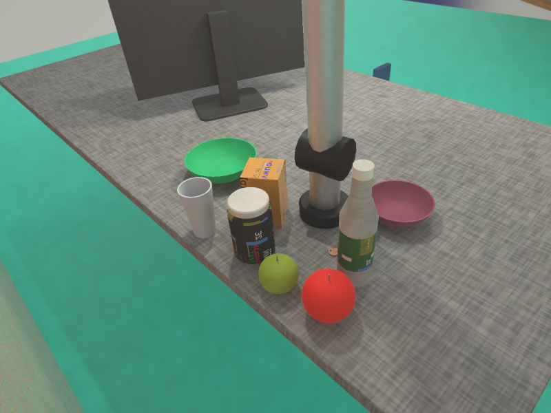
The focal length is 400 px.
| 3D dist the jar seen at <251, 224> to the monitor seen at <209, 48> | 0.707 m |
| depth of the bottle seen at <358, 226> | 0.594 m |
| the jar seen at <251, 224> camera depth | 0.668 m |
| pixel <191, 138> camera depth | 1.127 m |
